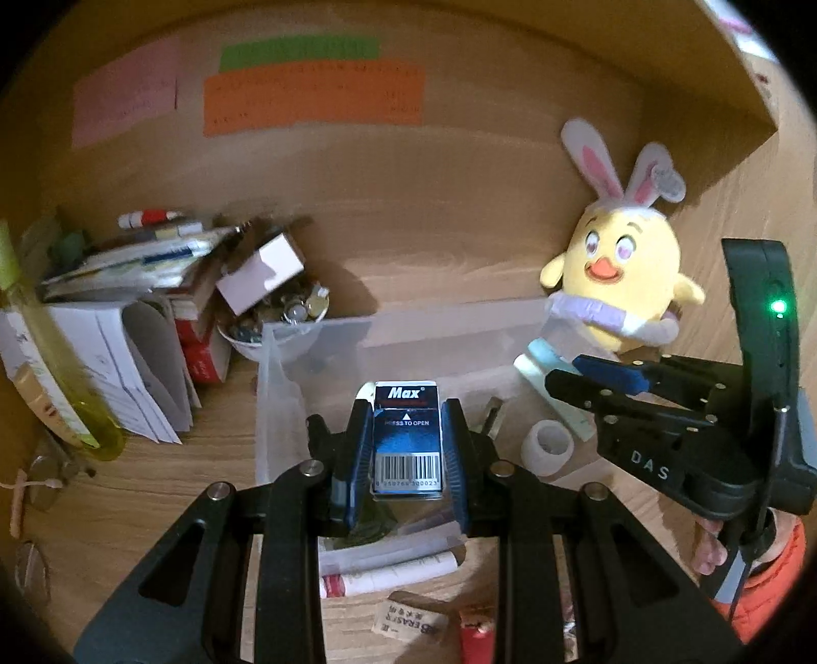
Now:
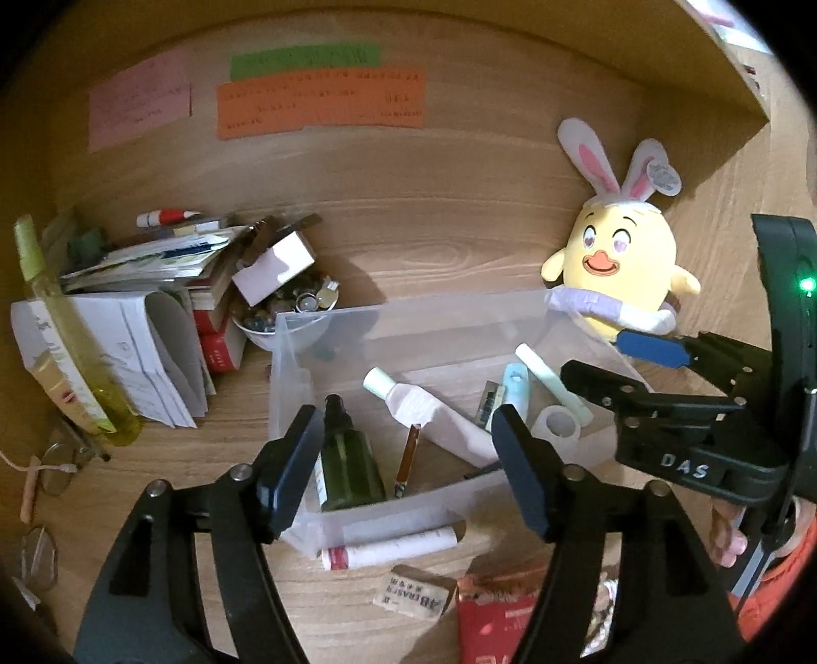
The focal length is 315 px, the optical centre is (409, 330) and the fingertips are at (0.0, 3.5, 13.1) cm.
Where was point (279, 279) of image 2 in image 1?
[266, 286]
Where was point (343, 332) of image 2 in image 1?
[334, 343]
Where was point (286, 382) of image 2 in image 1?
[273, 396]
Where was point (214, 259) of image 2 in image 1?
[196, 266]
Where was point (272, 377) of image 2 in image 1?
[259, 391]
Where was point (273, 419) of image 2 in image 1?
[260, 436]
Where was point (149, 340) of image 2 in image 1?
[127, 353]
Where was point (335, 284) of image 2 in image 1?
[326, 291]
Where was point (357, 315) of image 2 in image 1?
[348, 325]
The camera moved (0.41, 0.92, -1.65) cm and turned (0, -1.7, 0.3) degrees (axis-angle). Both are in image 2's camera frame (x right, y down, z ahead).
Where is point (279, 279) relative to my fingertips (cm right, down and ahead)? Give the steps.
Same point in image 1: (266, 286)
Lens distortion: small
With the camera's turn undone = (266, 286) rotated by (0, 1.7, -0.3) degrees = (277, 287)
Shift in y = 287 - 279 = 8 px, too small to triangulate
Depth ≈ 25.6 cm
Right of the camera ≈ -11.4 cm
Down from the camera ≈ -4.5 cm
From the fingertips = (right, down, depth) - fingertips = (-11.4, -4.5, 25.6) - (0.0, 3.5, 13.1) = (-11.4, -8.0, 12.5) cm
Would the fingertips close on that exact spot? no
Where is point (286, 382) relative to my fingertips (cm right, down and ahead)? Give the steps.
Same point in image 1: (273, 396)
Lens distortion: too large to triangulate
Depth ≈ 18.9 cm
Right of the camera ≈ -7.9 cm
Down from the camera ≈ 3.3 cm
From the fingertips = (right, down, depth) - fingertips = (-7.9, 3.3, 18.9) - (0.0, 3.5, 13.1) = (-7.9, -0.2, 5.8) cm
Would the fingertips close on that exact spot? no
